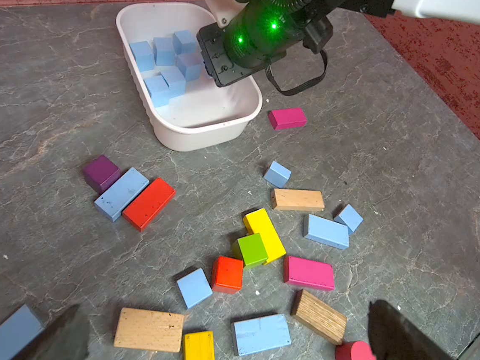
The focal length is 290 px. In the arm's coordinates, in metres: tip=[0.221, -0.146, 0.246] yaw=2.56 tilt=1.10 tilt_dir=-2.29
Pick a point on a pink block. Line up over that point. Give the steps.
Pink block: pixel (309, 274)
Going straight down, the gripper lands at: (170, 350)
Offset right in the picture ≈ 0.161 m
Offset up in the picture ≈ 0.076 m
Picture right, in the arm's axes = (cos(yaw), sin(yaw)) = (cos(2.56), sin(2.56)) = (-0.836, 0.549)
Picture up, in the arm's axes = (-sin(yaw), cos(yaw)) = (-0.549, -0.836)
Move = offset right · picture right + offset up · picture up = 0.161 · (-0.836, 0.549) + 0.076 · (-0.549, -0.836) = (-0.176, 0.025) m
New position = tip + move = (0.221, -0.146) + (-0.176, 0.025) = (0.045, -0.121) m
Distance to move = √((-0.176)² + 0.025²) = 0.178 m
Lined up before moving (within 0.02 m)? 0.178 ≥ 0.02, so no
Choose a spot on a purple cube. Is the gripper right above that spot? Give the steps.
Purple cube: pixel (101, 174)
Going straight down, the gripper lands at: (170, 350)
Offset right in the picture ≈ -0.097 m
Offset up in the picture ≈ 0.161 m
Picture right, in the arm's axes = (cos(yaw), sin(yaw)) = (cos(2.56), sin(2.56)) = (-0.836, 0.549)
Picture up, in the arm's axes = (-sin(yaw), cos(yaw)) = (-0.549, -0.836)
Move = offset right · picture right + offset up · picture up = -0.097 · (-0.836, 0.549) + 0.161 · (-0.549, -0.836) = (-0.007, -0.188) m
New position = tip + move = (0.221, -0.146) + (-0.007, -0.188) = (0.214, -0.334) m
Distance to move = √((-0.007)² + (-0.188)²) = 0.188 m
Lined up (within 0.02 m)? 0.188 ≥ 0.02, so no
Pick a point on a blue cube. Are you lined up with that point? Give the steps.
Blue cube: pixel (143, 52)
Going straight down, the gripper lands at: (170, 350)
Offset right in the picture ≈ -0.084 m
Offset up in the picture ≈ 0.366 m
Picture right, in the arm's axes = (cos(yaw), sin(yaw)) = (cos(2.56), sin(2.56)) = (-0.836, 0.549)
Picture up, in the arm's axes = (-sin(yaw), cos(yaw)) = (-0.549, -0.836)
Move = offset right · picture right + offset up · picture up = -0.084 · (-0.836, 0.549) + 0.366 · (-0.549, -0.836) = (-0.131, -0.352) m
New position = tip + move = (0.221, -0.146) + (-0.131, -0.352) = (0.090, -0.498) m
Distance to move = √((-0.131)² + (-0.352)²) = 0.376 m
Lined up (within 0.02 m)? 0.376 ≥ 0.02, so no
